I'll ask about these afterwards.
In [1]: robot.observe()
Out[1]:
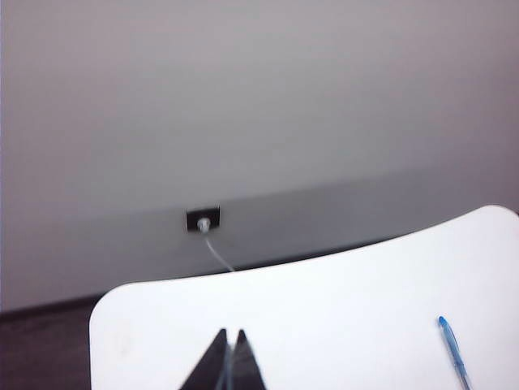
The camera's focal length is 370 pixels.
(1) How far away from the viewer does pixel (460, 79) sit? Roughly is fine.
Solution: Around 88 cm.
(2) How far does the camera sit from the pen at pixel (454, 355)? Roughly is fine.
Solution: Around 49 cm.
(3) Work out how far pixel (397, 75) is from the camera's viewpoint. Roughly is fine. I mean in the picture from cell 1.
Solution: Around 83 cm.
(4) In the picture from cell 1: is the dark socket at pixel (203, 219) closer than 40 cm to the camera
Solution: No.
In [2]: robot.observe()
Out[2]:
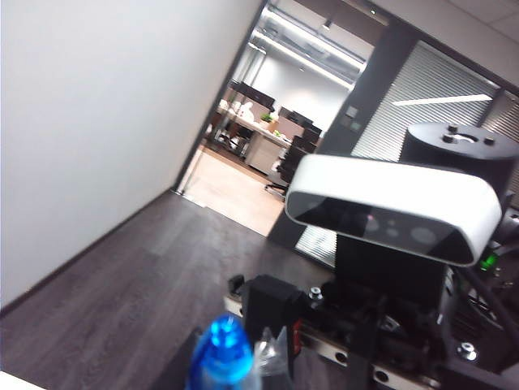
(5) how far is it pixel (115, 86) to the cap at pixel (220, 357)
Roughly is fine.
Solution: Around 140 cm.
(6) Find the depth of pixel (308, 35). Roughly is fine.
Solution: Around 447 cm.
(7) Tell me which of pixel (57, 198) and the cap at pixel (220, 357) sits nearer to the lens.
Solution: The cap at pixel (220, 357).
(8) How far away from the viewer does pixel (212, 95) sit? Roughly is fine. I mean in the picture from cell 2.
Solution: Around 277 cm.
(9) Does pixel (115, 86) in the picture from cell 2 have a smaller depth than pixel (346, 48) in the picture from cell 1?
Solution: No.
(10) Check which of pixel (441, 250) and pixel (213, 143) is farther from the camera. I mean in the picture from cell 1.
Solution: Pixel (213, 143).
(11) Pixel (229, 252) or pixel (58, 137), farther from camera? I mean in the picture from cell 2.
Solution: Pixel (229, 252).
